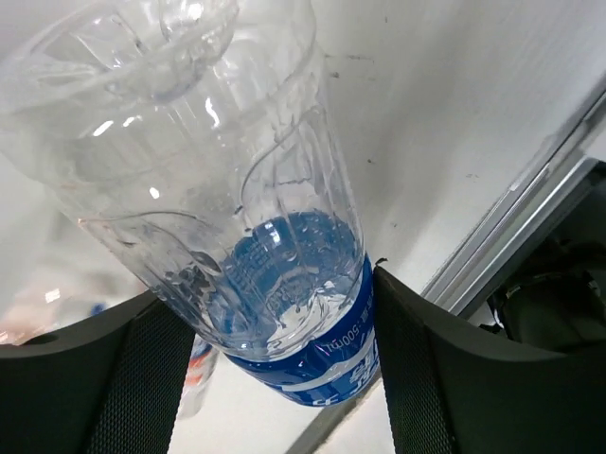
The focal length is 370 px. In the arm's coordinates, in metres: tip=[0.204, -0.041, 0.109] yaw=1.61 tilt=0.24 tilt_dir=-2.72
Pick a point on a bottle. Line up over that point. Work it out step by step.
Bottle: at (169, 118)
Spot straight below the gripper: (287, 273)
Error right in the image ≈ -0.070 m
Error up in the image ≈ 0.034 m
Image right, in the arm's axes = (cos(yaw), sin(yaw)) = (cos(1.61), sin(1.61)) = (-0.039, 0.999)
Image up, in the arm's axes = (-sin(yaw), cos(yaw)) = (-0.999, -0.039)
Move = error right × image right + error up × image up = -0.070 × (-0.039, 0.999) + 0.034 × (-0.999, -0.039) = (-0.031, -0.071) m
Target = tip + move = (0.204, -0.041) + (-0.031, -0.071) = (0.173, -0.112) m
Length of the move = √((-0.031)² + (-0.071)²) = 0.077 m
Already lined up (within 0.02 m)? 0.077 ≥ 0.02, so no
